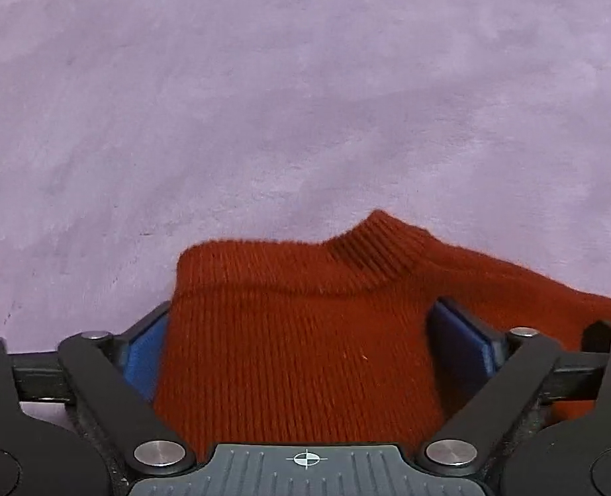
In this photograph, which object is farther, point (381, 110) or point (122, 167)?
point (381, 110)

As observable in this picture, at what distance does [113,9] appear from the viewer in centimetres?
25.1

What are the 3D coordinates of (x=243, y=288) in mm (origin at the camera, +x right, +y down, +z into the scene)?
(-17, 11, 136)

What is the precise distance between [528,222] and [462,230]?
3.3 cm

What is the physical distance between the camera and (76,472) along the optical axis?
0.06 meters

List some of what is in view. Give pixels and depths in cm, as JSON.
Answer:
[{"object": "purple bed", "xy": [235, 49], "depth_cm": 23.8}]

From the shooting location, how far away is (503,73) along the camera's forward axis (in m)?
0.25

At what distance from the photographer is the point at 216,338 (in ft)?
0.41

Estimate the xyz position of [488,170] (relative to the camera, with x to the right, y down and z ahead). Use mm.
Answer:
(82, -33, 208)

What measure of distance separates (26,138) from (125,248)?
8.1 cm

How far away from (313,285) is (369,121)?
10.6 cm

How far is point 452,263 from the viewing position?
0.14 m

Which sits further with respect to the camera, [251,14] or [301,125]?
[251,14]

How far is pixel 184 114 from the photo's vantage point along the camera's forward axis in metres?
0.21

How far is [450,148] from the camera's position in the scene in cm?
21.3

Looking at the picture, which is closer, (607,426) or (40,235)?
(607,426)

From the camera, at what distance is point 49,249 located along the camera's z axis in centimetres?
16.9

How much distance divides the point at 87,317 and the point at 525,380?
5.40 inches
